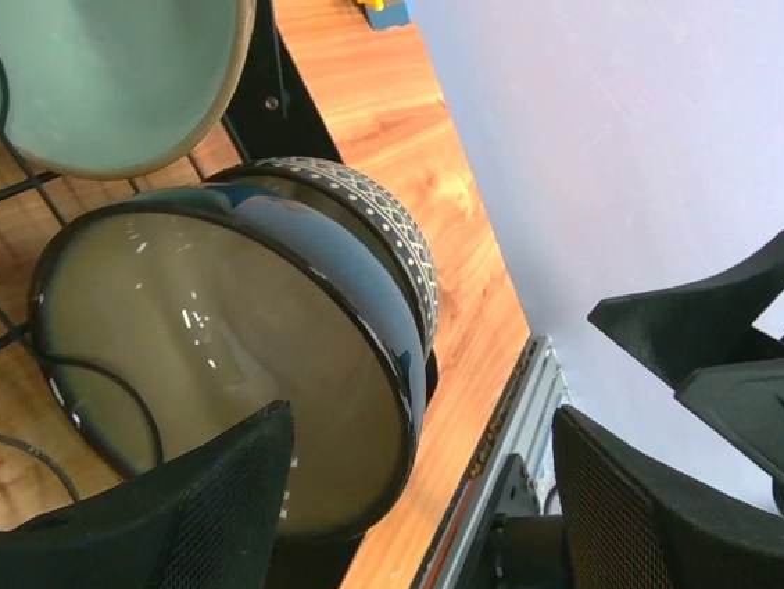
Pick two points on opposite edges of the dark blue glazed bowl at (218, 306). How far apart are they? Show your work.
True span ≈ 11.6 cm
Edges: (37, 269), (421, 421)
Span in the image = √((421 − 37)² + (421 − 269)²) = 413 px
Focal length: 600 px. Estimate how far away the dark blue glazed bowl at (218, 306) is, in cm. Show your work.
Depth = focal length × true span ÷ span in the image = 600 × 11.6 ÷ 413 = 16.9 cm
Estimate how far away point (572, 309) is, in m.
0.694
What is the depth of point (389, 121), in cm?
47.2
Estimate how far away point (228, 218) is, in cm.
14.1
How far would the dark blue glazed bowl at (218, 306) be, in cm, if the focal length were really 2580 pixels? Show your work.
Depth = focal length × true span ÷ span in the image = 2580 × 11.6 ÷ 413 = 72.5 cm
